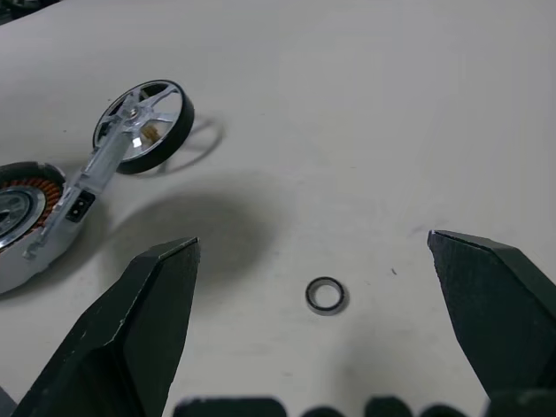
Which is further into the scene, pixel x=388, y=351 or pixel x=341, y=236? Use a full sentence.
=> In this photo, of pixel x=388, y=351 and pixel x=341, y=236, the more distant one is pixel x=341, y=236.
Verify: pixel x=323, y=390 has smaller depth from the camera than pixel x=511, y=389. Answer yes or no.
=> No.
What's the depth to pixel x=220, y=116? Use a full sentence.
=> The range from the camera to pixel x=220, y=116 is 0.290 meters.
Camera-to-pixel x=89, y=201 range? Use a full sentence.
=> Pixel x=89, y=201 appears at a camera distance of 0.152 meters.
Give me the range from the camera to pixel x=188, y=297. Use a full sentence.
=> Pixel x=188, y=297 has a depth from the camera of 0.093 meters.
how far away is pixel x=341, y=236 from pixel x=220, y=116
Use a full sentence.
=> The vector from pixel x=220, y=116 to pixel x=341, y=236 has a length of 0.156 meters.
